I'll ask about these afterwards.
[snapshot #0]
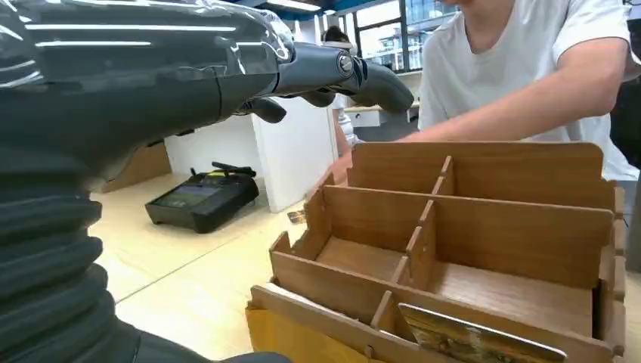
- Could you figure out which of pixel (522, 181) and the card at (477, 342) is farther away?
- Pixel (522, 181)
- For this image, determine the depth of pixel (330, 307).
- 0.222 m
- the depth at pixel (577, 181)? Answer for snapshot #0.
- 0.214 m
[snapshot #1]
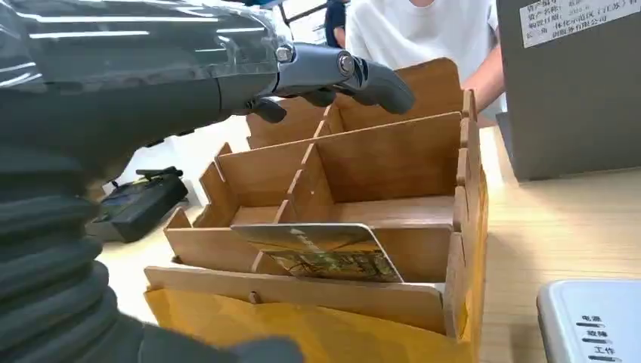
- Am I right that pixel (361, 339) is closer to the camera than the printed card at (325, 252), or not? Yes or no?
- No
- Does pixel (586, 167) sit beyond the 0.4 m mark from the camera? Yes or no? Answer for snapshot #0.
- No
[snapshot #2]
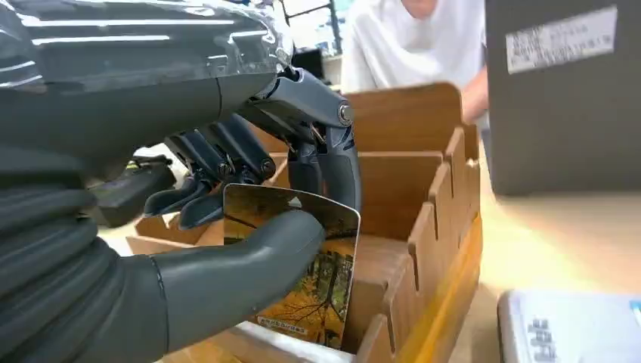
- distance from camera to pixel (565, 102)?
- 0.256 m
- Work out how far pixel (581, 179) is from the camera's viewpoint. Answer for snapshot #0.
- 0.212 m
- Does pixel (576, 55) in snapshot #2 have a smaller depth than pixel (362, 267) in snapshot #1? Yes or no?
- No
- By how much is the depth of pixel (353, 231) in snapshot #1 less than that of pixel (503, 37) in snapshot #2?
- 0.140 m
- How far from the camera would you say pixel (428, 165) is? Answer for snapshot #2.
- 0.204 m
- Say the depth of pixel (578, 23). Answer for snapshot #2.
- 0.225 m
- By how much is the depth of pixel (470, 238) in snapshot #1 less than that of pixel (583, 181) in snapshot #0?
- 0.059 m
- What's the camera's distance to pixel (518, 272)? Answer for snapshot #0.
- 0.210 m
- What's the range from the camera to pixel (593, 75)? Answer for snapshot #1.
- 0.238 m
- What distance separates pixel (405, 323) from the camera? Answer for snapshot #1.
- 0.130 m
